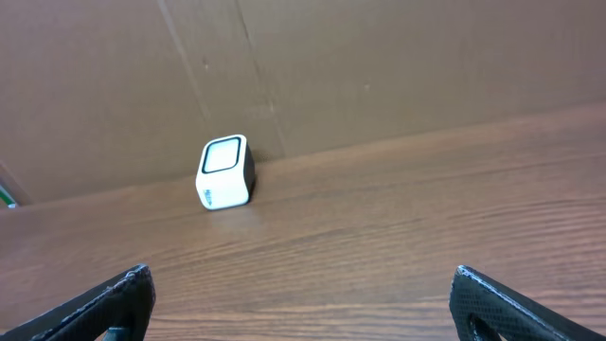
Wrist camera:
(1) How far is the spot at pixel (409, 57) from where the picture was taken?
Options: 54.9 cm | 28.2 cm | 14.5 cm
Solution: 54.9 cm
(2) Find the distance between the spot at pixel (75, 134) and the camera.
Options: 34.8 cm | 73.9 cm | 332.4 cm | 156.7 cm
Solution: 73.9 cm
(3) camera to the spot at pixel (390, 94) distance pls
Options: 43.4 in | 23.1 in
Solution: 23.1 in
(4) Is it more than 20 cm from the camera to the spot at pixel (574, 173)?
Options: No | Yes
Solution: Yes
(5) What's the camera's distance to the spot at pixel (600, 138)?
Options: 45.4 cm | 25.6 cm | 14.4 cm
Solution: 45.4 cm
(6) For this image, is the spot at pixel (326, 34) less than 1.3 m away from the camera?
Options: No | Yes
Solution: Yes
